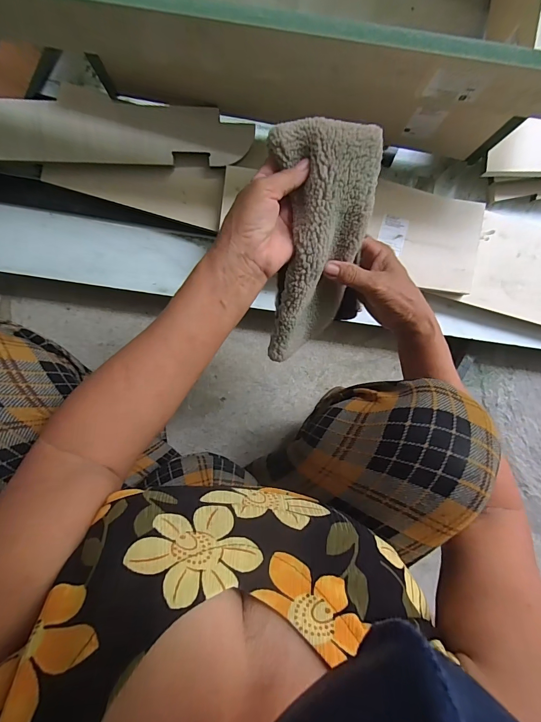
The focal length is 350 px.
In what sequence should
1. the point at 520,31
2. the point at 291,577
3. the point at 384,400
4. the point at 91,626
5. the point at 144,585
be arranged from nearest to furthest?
the point at 91,626 < the point at 144,585 < the point at 291,577 < the point at 384,400 < the point at 520,31

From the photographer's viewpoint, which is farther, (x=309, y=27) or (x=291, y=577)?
(x=309, y=27)

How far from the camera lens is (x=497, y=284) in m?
0.54

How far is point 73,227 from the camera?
1.747 feet

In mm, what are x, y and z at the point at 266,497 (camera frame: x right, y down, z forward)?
(-3, 106, 271)

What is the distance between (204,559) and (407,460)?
0.15 meters

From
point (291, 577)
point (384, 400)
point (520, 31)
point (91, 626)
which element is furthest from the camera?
point (520, 31)

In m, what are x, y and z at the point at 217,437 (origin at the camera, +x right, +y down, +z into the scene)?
(-0.096, 0.139, 0.638)

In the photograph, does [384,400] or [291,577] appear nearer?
[291,577]

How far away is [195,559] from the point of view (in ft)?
0.66

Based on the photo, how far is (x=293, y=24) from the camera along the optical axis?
1.060 ft

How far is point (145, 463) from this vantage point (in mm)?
386

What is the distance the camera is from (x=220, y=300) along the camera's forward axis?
0.29 m

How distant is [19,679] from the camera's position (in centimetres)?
13.6

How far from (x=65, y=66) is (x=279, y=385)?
0.56 meters

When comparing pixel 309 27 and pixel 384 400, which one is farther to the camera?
pixel 309 27

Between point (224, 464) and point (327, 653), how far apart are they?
0.21 meters

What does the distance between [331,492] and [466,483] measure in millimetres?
102

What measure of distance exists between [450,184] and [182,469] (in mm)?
559

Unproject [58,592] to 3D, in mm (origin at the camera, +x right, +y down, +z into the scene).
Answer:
(-107, 116, 177)

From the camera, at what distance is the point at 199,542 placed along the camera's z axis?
21.2 cm

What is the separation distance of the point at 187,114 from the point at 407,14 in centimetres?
34.9

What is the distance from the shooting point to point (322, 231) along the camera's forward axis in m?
0.30
